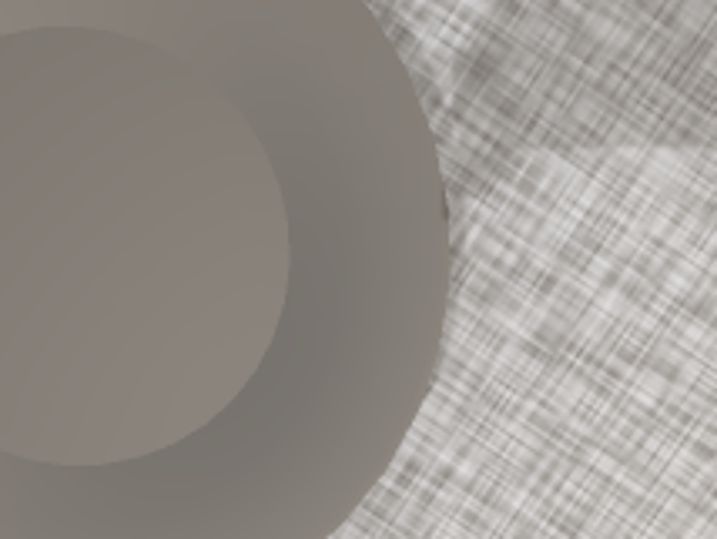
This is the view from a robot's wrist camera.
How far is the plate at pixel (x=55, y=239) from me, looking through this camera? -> About 34.8 cm.
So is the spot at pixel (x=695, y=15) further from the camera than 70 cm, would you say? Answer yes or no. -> No.
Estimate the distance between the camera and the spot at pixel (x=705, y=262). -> About 32.4 cm.
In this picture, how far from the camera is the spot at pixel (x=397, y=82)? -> About 31.4 cm.
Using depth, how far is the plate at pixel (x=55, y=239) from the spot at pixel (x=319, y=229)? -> About 9.1 cm.
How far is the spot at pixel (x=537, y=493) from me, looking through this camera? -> About 33.9 cm.
